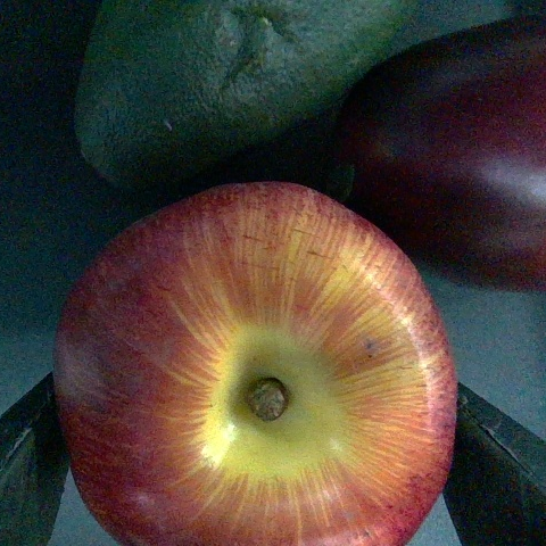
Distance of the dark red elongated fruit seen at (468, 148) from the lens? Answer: 8.9 centimeters
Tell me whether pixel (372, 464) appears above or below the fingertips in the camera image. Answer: below
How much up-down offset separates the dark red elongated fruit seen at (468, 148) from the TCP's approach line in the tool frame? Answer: 4.7 centimeters up
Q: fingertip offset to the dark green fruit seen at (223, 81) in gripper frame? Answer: 0.6 centimeters to the left / 5.8 centimeters up / 2.5 centimeters forward
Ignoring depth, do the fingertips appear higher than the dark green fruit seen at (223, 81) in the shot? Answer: no
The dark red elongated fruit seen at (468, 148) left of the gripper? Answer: no
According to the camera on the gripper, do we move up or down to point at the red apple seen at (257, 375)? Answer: up
